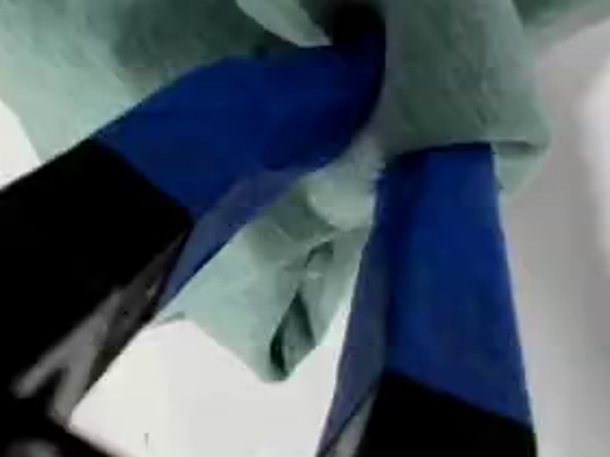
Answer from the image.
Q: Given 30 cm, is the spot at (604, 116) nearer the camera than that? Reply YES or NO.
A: YES.
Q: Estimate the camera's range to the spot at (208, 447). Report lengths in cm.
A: 26.8 cm.
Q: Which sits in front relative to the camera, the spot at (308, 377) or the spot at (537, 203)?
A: The spot at (537, 203).
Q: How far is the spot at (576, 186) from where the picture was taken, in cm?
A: 19.3 cm.
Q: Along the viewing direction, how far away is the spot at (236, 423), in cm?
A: 26.0 cm.
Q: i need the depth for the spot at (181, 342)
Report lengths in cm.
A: 25.5 cm.
